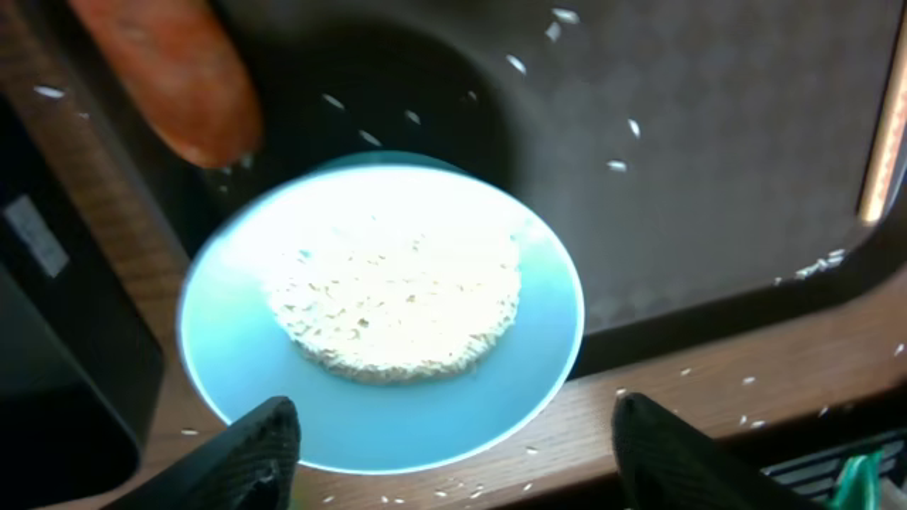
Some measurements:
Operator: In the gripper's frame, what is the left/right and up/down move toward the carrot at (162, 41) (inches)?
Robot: left by 2.8in / up by 2.8in
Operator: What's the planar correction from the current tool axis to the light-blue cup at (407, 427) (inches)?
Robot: left by 0.7in / down by 2.6in
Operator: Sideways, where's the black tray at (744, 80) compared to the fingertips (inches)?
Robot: right by 4.1in
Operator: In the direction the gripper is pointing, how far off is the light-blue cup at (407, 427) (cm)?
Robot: approximately 6.1cm
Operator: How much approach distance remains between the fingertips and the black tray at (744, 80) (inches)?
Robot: approximately 4.1in
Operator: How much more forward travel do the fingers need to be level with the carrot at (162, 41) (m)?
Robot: approximately 0.053m
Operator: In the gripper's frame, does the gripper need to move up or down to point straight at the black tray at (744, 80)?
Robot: up
